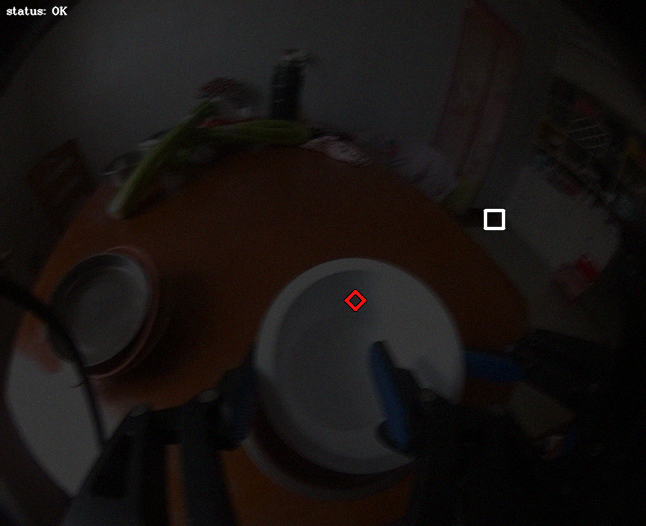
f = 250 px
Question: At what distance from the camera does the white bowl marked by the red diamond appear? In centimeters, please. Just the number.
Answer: 14.8

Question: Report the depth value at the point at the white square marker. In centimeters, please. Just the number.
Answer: 239.9

